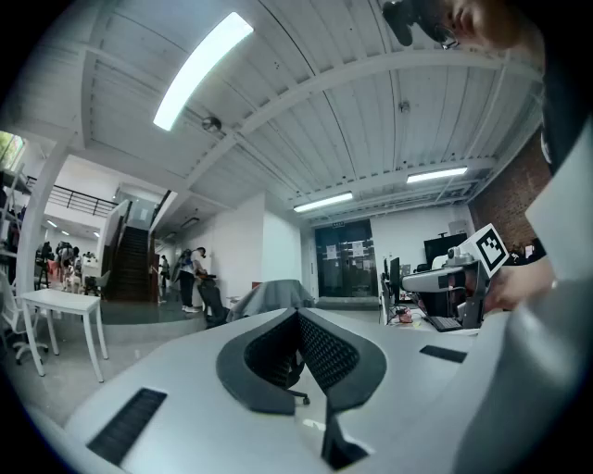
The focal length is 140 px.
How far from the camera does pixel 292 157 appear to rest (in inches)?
81.43

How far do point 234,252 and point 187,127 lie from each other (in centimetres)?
249.7

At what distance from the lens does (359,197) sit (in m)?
3.310

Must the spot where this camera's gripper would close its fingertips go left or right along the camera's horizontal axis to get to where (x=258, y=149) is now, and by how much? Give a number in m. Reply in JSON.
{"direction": "left", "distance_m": 0.526}

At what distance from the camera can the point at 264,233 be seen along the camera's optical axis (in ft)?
8.850

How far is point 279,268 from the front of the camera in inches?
114.32

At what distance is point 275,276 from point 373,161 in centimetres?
285.6

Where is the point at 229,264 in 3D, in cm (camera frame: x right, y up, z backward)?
(-153.5, -59.9, -306.2)

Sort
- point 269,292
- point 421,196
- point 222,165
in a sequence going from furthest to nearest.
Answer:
point 421,196
point 222,165
point 269,292

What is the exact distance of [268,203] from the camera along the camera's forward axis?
9.650 ft

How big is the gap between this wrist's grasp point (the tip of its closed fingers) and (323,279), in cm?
478.4

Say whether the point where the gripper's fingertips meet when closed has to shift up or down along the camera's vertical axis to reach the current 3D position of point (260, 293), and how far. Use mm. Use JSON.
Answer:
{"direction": "down", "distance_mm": 259}

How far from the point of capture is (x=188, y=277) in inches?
107.08

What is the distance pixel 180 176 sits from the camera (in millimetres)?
2116

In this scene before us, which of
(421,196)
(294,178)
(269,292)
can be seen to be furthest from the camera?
(421,196)

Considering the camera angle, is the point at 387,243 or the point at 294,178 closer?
the point at 294,178

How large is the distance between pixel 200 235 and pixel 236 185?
104.85 inches

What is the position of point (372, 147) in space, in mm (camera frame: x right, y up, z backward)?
(1215, 1429, -1799)

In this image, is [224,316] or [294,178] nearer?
[224,316]

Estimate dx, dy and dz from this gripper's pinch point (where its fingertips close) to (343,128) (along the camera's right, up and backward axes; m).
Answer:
(0.629, 1.524, -1.410)

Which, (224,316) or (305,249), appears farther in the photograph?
(305,249)

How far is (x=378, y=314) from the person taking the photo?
2.924 metres

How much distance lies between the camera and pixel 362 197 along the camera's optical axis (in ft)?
10.895

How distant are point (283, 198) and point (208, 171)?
173.5 cm

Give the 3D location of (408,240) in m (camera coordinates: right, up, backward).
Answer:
(3.276, -0.045, -3.424)

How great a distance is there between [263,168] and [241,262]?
6.299 ft

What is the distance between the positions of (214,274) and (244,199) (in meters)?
2.101
